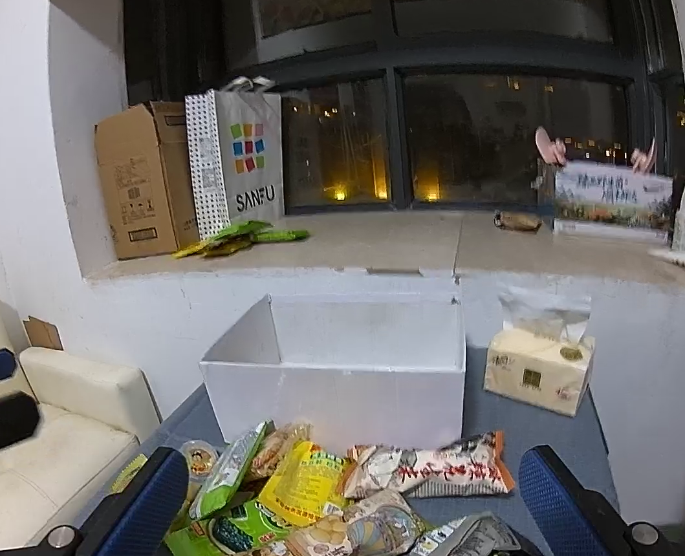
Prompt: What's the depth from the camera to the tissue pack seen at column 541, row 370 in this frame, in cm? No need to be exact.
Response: 43 cm

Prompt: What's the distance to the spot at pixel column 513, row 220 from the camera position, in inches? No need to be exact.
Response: 32 in

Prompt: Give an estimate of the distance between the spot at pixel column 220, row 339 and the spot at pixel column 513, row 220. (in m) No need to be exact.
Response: 0.66 m

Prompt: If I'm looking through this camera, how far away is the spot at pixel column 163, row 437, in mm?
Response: 463 mm

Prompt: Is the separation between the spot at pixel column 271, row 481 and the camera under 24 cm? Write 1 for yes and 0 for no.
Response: 0

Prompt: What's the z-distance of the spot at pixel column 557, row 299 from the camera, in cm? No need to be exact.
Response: 42 cm

